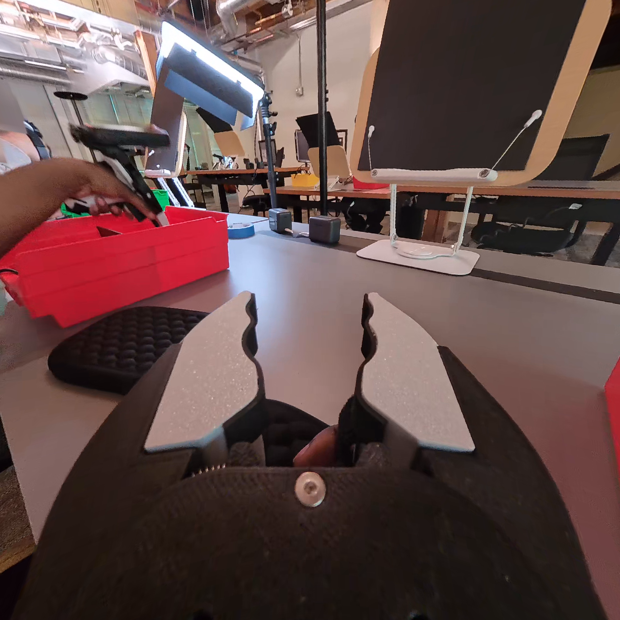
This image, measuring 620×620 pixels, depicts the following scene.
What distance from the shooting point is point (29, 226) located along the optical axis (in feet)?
1.13

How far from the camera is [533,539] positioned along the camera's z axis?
0.154 feet

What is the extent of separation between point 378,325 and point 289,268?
1.399 ft

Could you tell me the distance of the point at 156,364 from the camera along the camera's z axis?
8.2cm

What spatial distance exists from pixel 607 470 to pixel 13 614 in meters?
0.28

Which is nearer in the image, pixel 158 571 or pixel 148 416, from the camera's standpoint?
pixel 158 571

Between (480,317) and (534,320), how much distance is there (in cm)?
6.4

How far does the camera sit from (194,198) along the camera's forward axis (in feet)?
13.91

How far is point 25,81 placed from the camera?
190.91 inches

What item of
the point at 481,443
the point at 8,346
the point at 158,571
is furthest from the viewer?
the point at 8,346

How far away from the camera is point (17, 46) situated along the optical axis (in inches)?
170.07

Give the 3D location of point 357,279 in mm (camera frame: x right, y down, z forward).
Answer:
(83, -53, 459)

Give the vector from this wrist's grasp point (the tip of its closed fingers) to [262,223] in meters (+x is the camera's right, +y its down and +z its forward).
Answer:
(-0.162, -0.287, 0.747)

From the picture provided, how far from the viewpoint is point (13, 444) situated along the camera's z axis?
196 millimetres

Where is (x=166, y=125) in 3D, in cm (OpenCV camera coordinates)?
(-57.3, -73.6, 103.8)

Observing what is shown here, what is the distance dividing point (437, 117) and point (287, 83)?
5.96 metres

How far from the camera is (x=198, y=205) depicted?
4.01m

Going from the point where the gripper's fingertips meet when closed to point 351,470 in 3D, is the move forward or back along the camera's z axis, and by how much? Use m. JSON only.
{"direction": "back", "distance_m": 0.092}

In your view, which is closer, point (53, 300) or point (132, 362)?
point (132, 362)

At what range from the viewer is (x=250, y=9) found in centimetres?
392.7

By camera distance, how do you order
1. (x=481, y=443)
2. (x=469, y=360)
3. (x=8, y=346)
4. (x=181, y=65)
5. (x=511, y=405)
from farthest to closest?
(x=181, y=65)
(x=8, y=346)
(x=469, y=360)
(x=511, y=405)
(x=481, y=443)

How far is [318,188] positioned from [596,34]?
6.052 ft

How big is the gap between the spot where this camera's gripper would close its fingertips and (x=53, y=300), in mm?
350

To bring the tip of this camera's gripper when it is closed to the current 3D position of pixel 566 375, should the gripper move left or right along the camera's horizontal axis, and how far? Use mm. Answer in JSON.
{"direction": "right", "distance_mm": 245}

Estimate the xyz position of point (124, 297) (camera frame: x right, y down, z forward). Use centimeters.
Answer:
(-26.9, -1.8, 37.7)

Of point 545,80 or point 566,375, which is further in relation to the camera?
point 545,80

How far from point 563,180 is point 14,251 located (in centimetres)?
252.7
